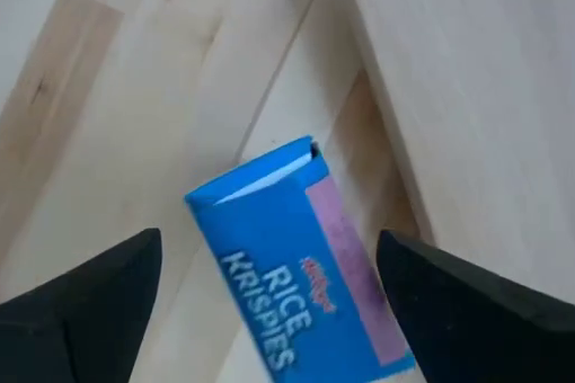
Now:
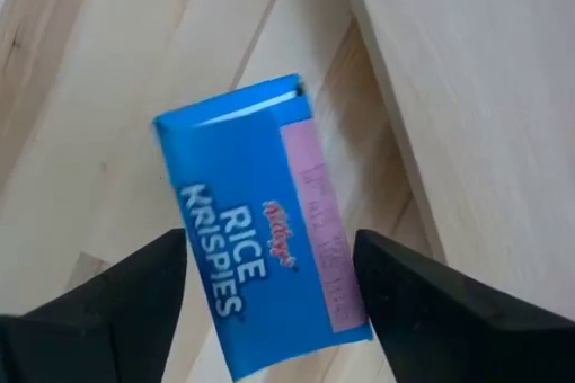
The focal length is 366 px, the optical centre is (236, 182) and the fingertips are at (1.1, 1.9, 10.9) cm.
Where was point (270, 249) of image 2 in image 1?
[312, 300]
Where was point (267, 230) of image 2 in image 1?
[307, 283]
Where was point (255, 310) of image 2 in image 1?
[307, 358]
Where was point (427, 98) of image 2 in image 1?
[435, 148]
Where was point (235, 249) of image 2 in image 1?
[280, 306]
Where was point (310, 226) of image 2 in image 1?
[345, 273]
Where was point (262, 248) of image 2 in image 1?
[305, 300]
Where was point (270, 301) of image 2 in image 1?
[319, 348]
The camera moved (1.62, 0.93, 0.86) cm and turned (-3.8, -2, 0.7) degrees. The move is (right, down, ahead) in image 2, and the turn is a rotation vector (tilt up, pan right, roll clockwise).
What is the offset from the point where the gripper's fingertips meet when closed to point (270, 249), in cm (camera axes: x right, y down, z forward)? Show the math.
Match in image 1: (312, 300)
Lens distortion: small
Corrected for the turn = (312, 300) rotated by (3.8, 2, -0.7) degrees = (325, 274)
Parallax in x = 325 − 270 = 55 px
Pixels from centre = 325 − 236 = 89 px
Depth = (focal length × move right − pixels from centre × move ahead) ÷ parallax = (366 × 1.62 − 89 × 0.86) ÷ 55 = (592.92 − 76.54) ÷ 55 = 516.38 ÷ 55 = 9.4 cm
Right of the camera = (x − centre x) × depth ÷ focal length = (270 − 236) × 9.4 ÷ 366 = 0.9 cm
Down from the camera = (y − centre y) × depth ÷ focal length = (249 − 182) × 9.4 ÷ 366 = 1.7 cm
Offset = (right, down, depth) − fingertips = (0.9, 1.7, 9.4) − (1.1, 1.9, 10.9) = (-0.2, -0.2, -1.5) cm
Between the fingers? yes
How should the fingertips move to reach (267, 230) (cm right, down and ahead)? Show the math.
Match in image 1: (307, 283)
Lens distortion: small
Corrected for the turn = (307, 283) rotated by (3.8, 2, -0.7) degrees = (320, 257)
Parallax in x = 320 − 267 = 53 px
Pixels from centre = 320 − 236 = 84 px
Depth = (focal length × move right − pixels from centre × move ahead) ÷ parallax = (366 × 1.62 − 84 × 0.86) ÷ 53 = (592.92 − 72.24) ÷ 53 = 520.68 ÷ 53 = 9.8 cm
Right of the camera = (x − centre x) × depth ÷ focal length = (267 − 236) × 9.8 ÷ 366 = 0.8 cm
Down from the camera = (y − centre y) × depth ÷ focal length = (230 − 182) × 9.8 ÷ 366 = 1.3 cm
Offset = (right, down, depth) − fingertips = (0.8, 1.3, 9.8) − (1.1, 1.9, 10.9) = (-0.3, -0.6, -1.1) cm
Between the fingers? yes
